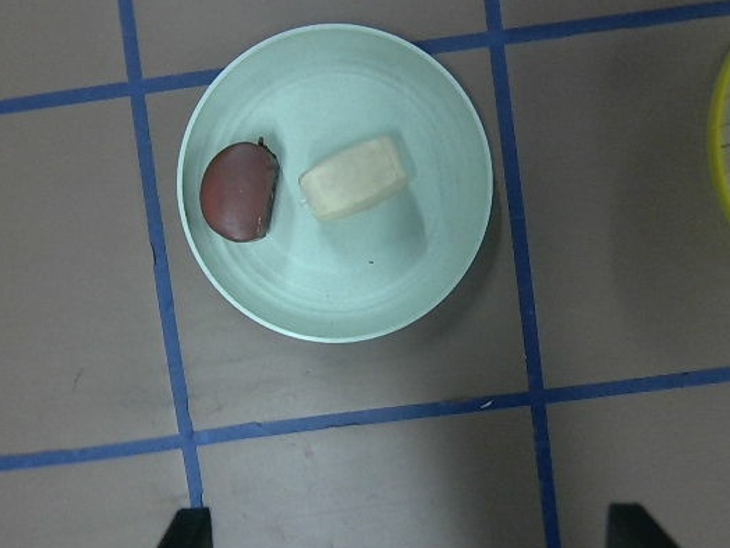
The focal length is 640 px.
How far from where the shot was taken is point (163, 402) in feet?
1.452

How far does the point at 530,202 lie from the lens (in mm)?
432

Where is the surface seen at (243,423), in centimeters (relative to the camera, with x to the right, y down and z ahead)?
(-8.4, 10.3, 44.2)

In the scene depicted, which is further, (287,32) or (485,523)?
(485,523)

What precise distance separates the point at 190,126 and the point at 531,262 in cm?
24.0

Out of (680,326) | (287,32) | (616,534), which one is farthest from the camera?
(680,326)

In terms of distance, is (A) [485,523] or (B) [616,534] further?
(A) [485,523]

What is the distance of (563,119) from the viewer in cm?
42.9

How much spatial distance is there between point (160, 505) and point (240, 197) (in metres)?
0.225

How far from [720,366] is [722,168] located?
0.131m

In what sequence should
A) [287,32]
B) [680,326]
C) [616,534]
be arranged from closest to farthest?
[616,534], [287,32], [680,326]

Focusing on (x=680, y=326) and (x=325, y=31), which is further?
(x=680, y=326)

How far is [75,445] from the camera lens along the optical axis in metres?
0.445

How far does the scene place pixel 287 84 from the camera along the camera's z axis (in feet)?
1.397

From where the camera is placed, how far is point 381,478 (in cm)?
44.2

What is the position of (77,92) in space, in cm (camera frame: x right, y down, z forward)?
(-19.4, -12.2, 43.4)

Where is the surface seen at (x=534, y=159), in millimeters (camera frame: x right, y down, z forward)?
(112, -76, 431)

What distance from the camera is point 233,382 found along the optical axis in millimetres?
441

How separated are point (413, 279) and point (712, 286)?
200 millimetres

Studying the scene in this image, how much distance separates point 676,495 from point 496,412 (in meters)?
0.135

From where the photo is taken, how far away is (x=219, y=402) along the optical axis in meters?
0.442

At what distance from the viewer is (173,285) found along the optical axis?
1.442 feet

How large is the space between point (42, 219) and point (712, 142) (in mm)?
451
